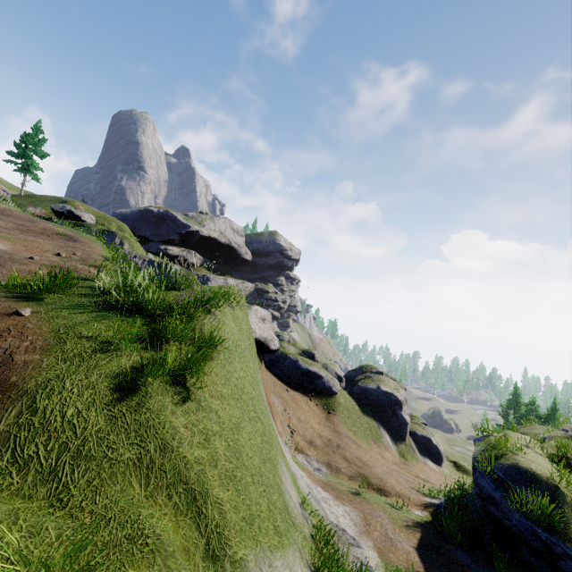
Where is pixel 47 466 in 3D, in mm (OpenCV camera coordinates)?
(-2817, 2130, 3383)

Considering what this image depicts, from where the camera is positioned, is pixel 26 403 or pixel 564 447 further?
pixel 564 447

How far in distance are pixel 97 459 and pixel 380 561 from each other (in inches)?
325

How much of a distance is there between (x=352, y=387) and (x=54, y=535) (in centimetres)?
2521

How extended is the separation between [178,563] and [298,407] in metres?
17.6

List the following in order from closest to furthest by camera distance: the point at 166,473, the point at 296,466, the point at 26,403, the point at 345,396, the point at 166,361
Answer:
the point at 26,403
the point at 166,473
the point at 166,361
the point at 296,466
the point at 345,396

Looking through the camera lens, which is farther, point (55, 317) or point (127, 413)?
point (55, 317)

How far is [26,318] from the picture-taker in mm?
4934

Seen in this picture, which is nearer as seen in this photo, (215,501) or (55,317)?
(215,501)

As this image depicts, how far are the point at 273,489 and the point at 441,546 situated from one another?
7005mm

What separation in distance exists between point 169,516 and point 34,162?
5022 centimetres

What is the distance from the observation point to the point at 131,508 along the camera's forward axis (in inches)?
140

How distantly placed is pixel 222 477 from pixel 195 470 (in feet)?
2.14

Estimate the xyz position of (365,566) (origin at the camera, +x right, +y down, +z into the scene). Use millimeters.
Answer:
(2066, 7317, 7469)

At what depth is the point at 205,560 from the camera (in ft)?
12.8

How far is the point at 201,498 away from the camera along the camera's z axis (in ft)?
14.2

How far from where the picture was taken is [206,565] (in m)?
3.88

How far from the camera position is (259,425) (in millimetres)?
7789

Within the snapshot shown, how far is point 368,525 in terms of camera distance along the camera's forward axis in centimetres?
930

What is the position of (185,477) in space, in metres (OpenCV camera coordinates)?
(-1.53, 2.91, 4.34)

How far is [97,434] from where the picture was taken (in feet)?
12.8

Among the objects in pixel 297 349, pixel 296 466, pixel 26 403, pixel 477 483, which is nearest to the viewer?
pixel 26 403

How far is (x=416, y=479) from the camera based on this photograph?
1795cm
